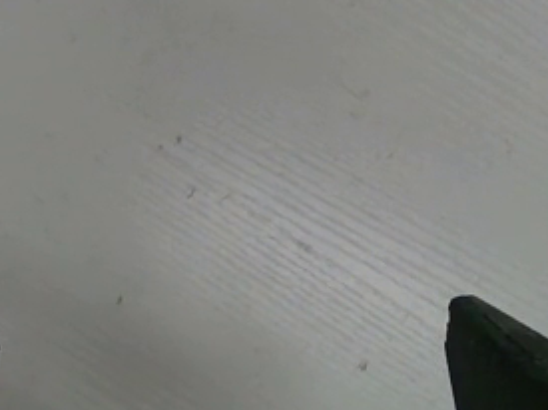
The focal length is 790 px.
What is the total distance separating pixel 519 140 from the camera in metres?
0.292

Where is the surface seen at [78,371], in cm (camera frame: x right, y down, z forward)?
(-6.6, 5.6, 26.1)

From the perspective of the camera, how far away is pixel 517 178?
290 millimetres

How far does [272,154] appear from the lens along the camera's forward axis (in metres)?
0.279

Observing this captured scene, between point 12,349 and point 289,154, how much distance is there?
0.380 feet

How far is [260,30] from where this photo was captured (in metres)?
0.283

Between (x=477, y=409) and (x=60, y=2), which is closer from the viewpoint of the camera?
(x=477, y=409)

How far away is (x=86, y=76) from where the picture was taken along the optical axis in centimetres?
27.3

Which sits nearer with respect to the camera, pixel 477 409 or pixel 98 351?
pixel 477 409

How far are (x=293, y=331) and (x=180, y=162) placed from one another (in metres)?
0.071

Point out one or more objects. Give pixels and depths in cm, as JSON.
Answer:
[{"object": "table", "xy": [266, 32], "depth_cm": 28.4}]

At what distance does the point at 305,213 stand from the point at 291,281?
0.080 ft

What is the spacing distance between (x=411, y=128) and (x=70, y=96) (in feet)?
0.398

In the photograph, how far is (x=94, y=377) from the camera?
262mm

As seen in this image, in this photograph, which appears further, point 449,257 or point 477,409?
point 449,257

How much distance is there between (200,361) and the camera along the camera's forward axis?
0.267 meters

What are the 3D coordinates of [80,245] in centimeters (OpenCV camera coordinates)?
(-6.6, 1.4, 26.6)

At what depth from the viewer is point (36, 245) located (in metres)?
0.264
